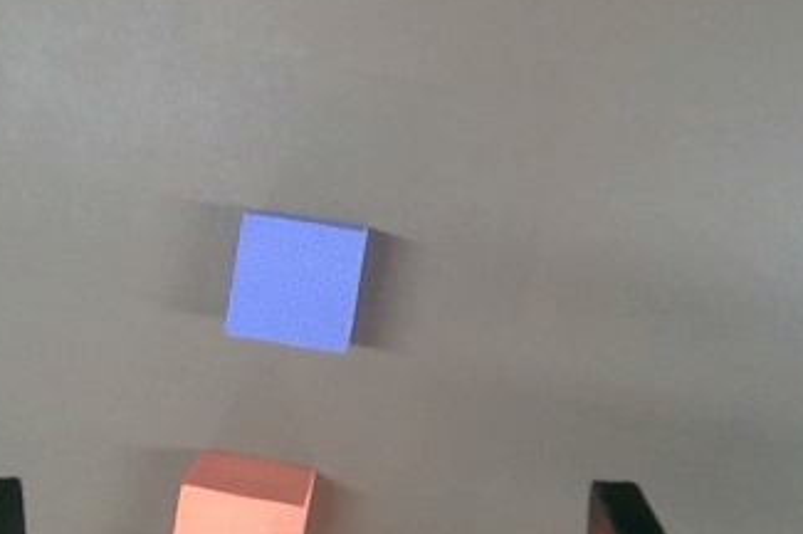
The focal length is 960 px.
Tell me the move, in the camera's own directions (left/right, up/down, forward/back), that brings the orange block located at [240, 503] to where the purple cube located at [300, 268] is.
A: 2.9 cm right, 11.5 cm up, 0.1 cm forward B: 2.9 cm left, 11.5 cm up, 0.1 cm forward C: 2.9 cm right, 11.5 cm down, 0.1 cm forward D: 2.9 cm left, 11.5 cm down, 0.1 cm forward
A

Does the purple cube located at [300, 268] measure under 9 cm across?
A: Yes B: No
A

